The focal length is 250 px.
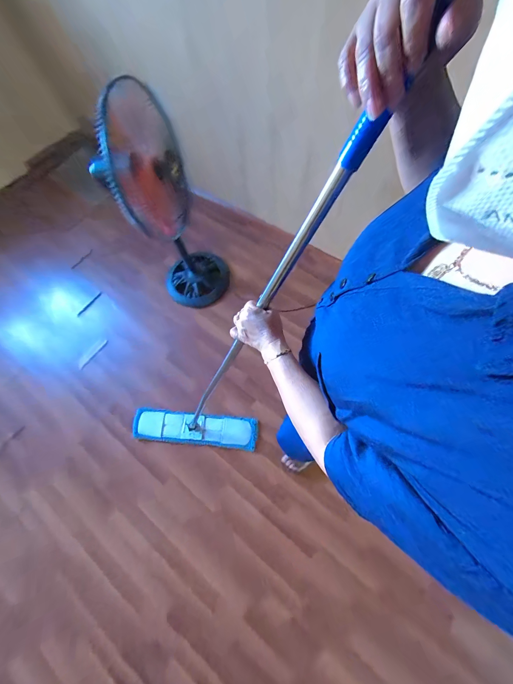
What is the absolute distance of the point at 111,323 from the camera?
4.851 feet

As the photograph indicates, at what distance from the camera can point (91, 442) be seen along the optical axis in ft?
4.254

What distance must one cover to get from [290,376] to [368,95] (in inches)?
12.92

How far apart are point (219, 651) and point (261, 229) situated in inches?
81.40

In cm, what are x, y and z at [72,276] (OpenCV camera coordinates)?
(-114.8, -40.3, 155.8)

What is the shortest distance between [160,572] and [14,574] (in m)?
0.587

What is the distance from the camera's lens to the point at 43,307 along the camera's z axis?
4.783 feet

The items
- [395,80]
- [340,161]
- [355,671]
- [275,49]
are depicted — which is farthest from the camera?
[355,671]

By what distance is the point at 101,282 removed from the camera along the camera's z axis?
60.96 inches

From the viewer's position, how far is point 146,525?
113.3cm

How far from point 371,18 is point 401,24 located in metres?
0.036

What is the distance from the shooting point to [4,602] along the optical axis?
0.970m

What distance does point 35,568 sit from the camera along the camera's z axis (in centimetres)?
105.4

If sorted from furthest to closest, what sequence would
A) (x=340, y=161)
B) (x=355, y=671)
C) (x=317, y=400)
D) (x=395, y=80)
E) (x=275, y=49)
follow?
(x=355, y=671) > (x=275, y=49) > (x=317, y=400) > (x=340, y=161) > (x=395, y=80)

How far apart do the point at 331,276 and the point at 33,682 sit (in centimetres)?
207.1

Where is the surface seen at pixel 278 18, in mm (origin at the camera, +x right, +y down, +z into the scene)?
(70, -1032, 797)

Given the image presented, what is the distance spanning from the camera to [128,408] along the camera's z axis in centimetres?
135.9

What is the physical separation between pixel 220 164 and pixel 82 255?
1098 millimetres

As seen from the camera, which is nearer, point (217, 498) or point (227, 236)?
point (217, 498)

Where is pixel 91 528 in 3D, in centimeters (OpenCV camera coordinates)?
(-76.3, 86.7, 114.9)

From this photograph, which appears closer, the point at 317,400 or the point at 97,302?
the point at 317,400

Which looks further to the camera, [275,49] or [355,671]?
[355,671]

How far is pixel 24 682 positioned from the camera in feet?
2.911
